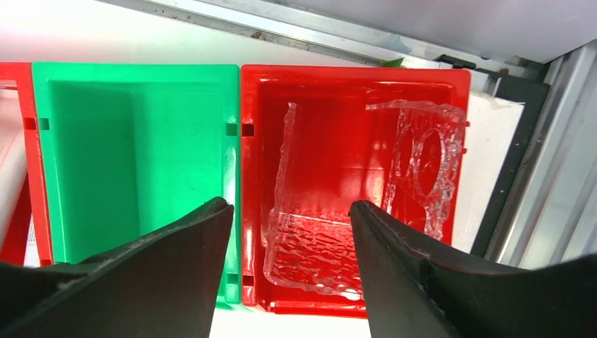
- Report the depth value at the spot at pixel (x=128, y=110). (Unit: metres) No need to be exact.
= 0.24
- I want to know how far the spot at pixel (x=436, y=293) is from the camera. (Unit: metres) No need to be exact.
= 0.06
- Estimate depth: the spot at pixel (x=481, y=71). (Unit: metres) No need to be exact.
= 0.25
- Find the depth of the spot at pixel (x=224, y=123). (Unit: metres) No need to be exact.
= 0.17
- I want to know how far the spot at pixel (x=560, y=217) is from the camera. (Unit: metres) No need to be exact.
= 0.24
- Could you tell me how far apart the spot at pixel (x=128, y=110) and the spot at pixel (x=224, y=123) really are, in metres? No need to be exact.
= 0.12
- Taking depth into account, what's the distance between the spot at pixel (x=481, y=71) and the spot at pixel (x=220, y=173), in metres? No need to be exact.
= 0.23
